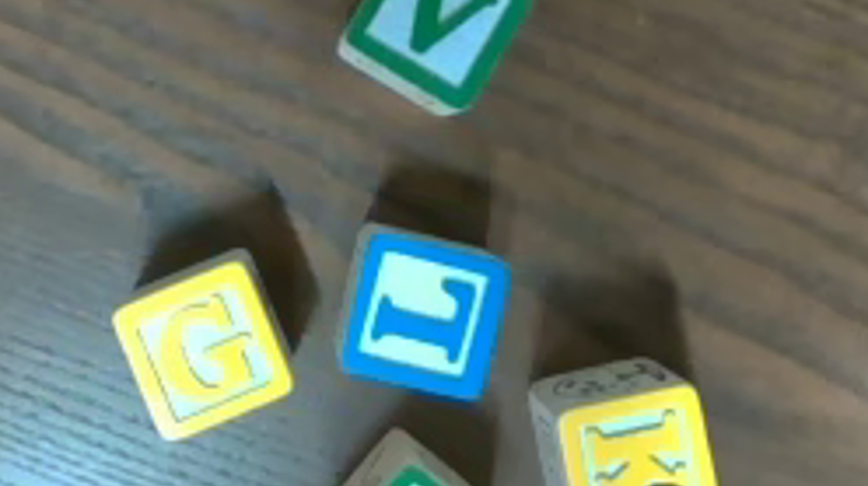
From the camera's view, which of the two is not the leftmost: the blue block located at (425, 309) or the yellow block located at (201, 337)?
the blue block

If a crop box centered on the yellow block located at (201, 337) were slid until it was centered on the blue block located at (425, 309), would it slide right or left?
right

